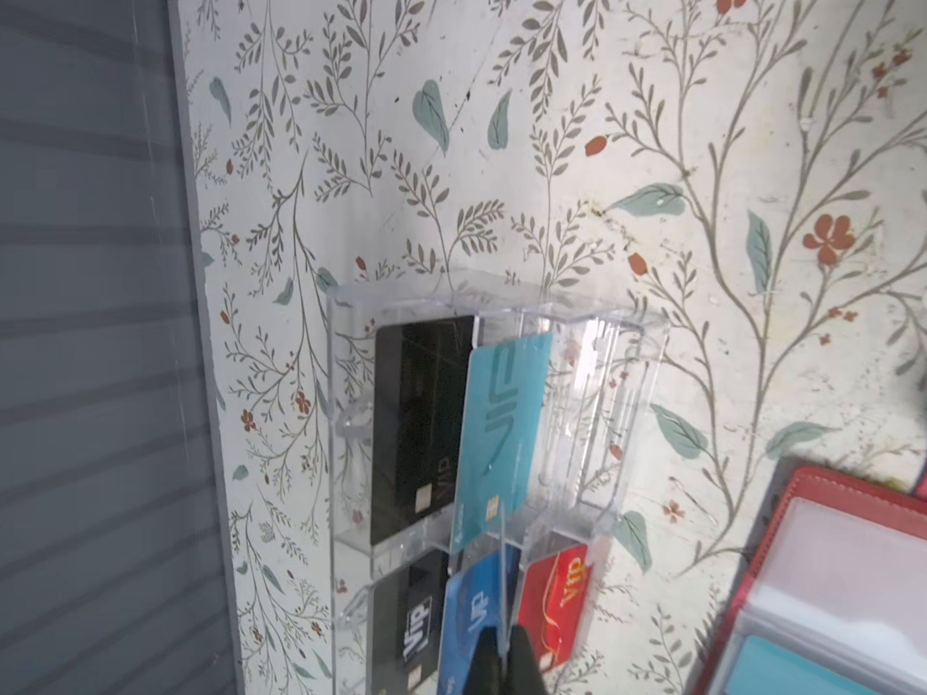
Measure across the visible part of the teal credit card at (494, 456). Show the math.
Physical size: about 8.5 cm
Opposite edges: (483, 532), (512, 340)
Size in the image = sqrt((512 - 483)^2 + (532 - 340)^2) = 194 px
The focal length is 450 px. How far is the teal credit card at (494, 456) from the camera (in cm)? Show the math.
Depth = focal length * physical size / size in the image = 450 * 8.5 / 194 = 19.7 cm
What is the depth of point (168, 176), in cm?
34.8
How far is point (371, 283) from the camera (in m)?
0.270
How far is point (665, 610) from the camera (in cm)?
23.5
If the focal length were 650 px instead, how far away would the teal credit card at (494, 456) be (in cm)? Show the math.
Depth = focal length * physical size / size in the image = 650 * 8.5 / 194 = 28.5 cm
